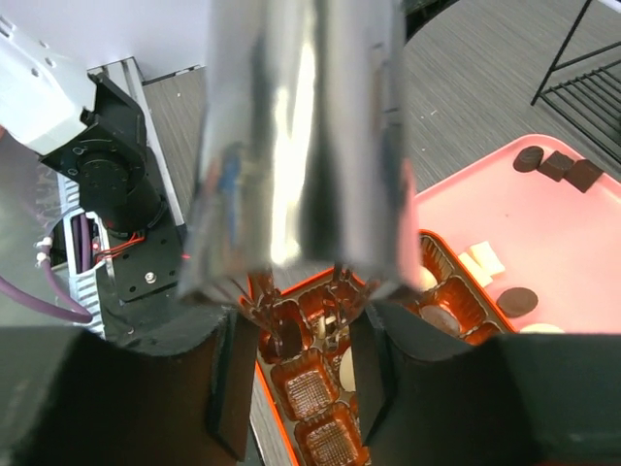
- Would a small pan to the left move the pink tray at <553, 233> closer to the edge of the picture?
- Yes
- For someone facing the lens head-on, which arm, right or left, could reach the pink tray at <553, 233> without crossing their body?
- Left
